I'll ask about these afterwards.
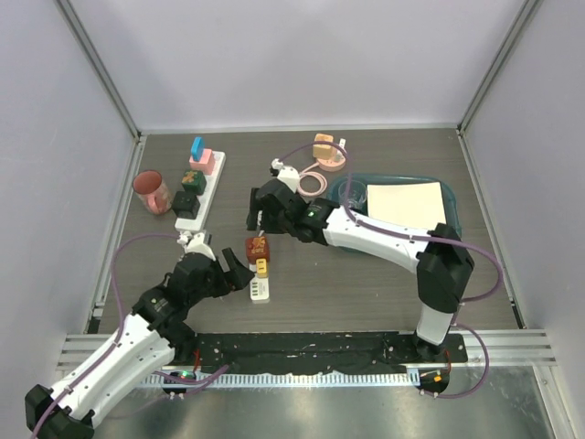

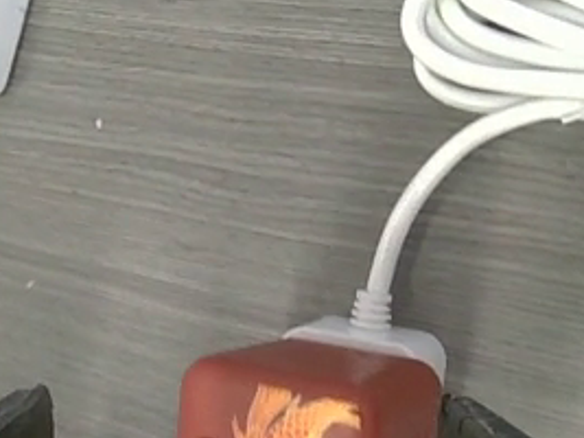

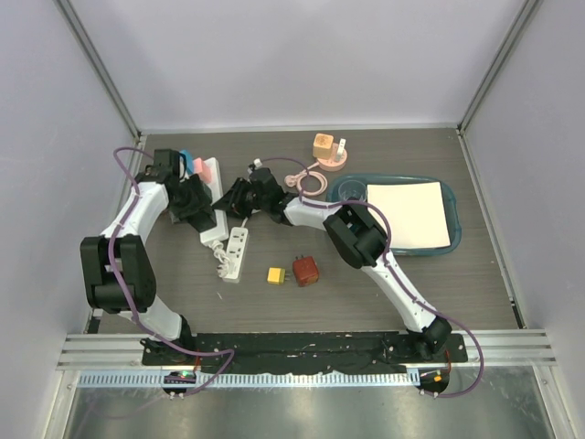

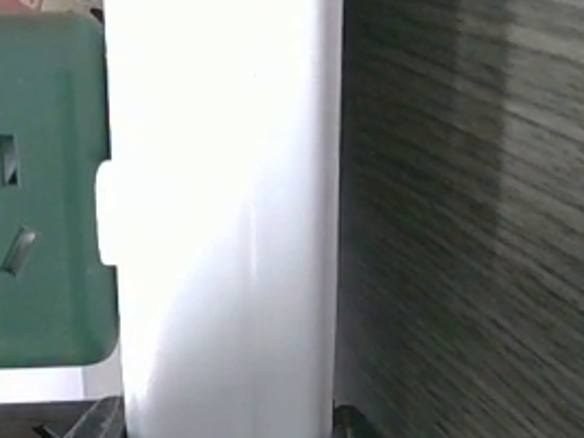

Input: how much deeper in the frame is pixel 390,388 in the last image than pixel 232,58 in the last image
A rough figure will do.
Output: About 6 cm
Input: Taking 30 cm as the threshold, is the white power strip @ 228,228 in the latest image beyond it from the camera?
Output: No
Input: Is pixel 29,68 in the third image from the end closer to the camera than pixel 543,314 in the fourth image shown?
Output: No
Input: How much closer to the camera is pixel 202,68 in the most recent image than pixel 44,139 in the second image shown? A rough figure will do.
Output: 24 cm
